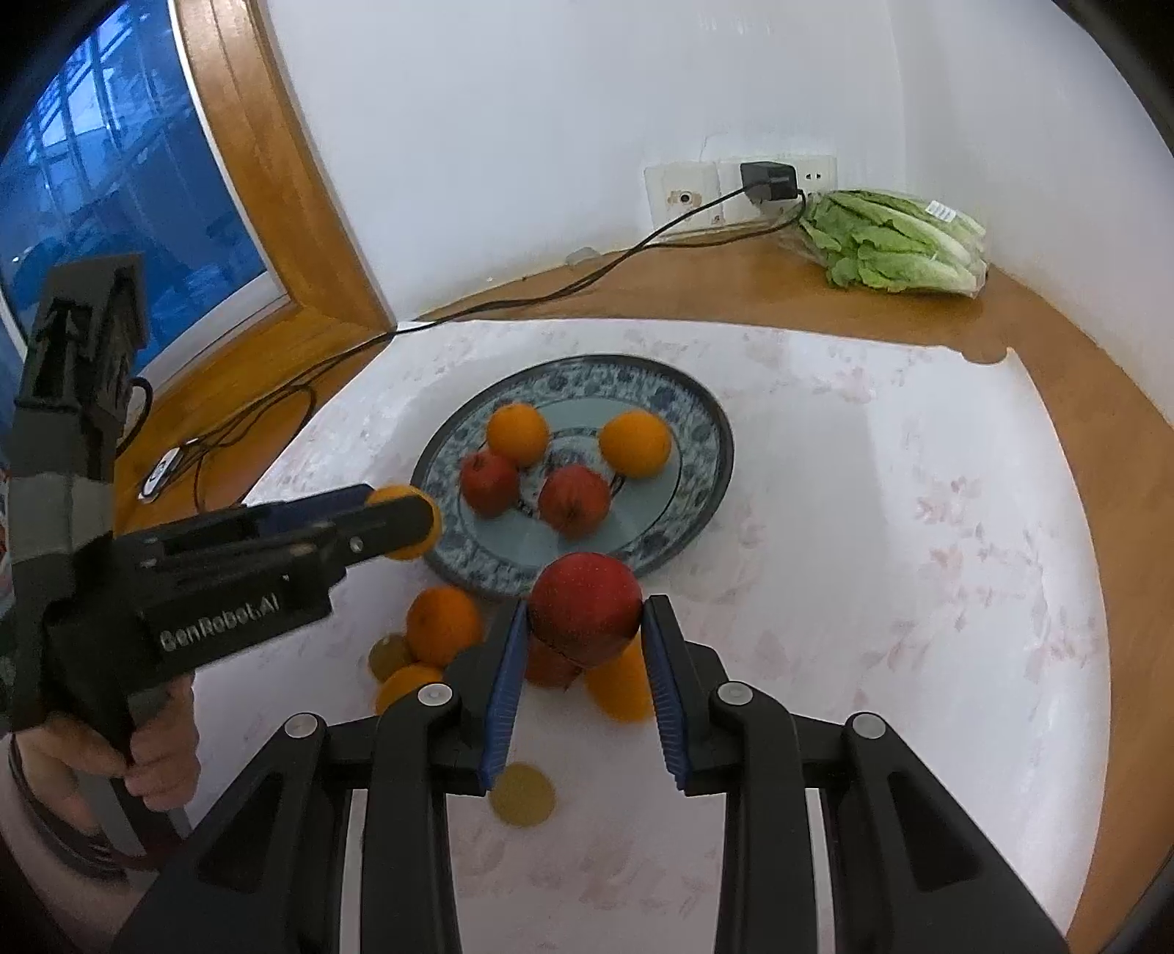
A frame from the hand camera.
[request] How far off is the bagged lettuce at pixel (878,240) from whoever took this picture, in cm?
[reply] 30.7 centimeters.
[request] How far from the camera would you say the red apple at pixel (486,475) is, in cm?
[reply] 21.8 centimeters.
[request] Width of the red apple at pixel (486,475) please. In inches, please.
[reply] 1.2 inches.
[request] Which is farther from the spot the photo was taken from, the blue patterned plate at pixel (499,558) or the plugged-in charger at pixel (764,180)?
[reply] The plugged-in charger.
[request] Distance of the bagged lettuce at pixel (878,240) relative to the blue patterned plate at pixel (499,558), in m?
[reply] 0.421 meters.
